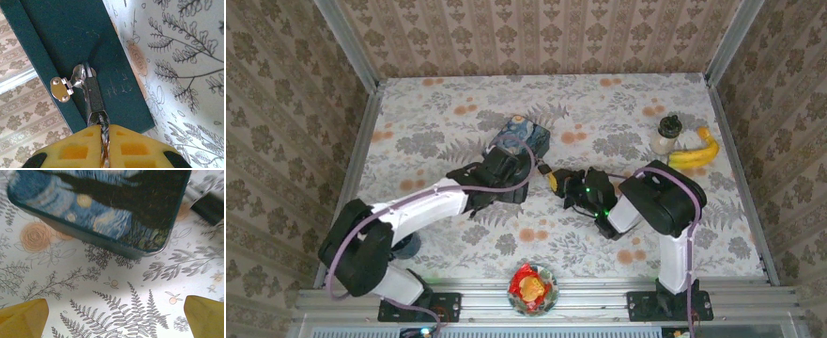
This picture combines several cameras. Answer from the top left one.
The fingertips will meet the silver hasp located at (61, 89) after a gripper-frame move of 3.3cm left, 0.2cm up and 4.4cm forward.
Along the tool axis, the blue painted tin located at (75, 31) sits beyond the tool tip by 7.0cm.
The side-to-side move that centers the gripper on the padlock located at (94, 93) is 0.6cm left.
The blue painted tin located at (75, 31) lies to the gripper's left.
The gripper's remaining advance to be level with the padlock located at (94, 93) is 2.2cm.
